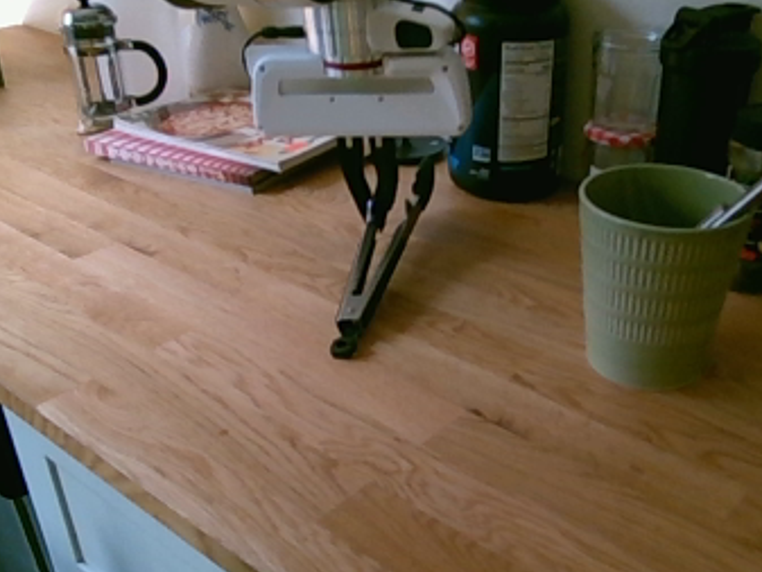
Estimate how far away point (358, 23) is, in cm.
73.5
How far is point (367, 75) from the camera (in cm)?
77.1
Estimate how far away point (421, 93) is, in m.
0.783
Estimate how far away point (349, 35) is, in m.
0.739
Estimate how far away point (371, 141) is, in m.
0.819
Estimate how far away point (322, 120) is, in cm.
80.8
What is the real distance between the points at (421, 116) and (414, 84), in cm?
2.8
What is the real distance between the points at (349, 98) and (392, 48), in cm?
6.8
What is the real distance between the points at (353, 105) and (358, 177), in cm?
7.2
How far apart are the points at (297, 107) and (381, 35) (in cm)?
11.2
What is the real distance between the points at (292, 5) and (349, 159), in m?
0.189
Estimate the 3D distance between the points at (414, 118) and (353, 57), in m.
0.078
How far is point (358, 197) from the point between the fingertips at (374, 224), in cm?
3.6
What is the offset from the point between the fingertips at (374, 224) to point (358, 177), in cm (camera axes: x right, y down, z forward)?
-1.2, -4.1, -3.6
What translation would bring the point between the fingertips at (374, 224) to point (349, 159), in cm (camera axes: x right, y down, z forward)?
-2.0, -5.6, -4.4
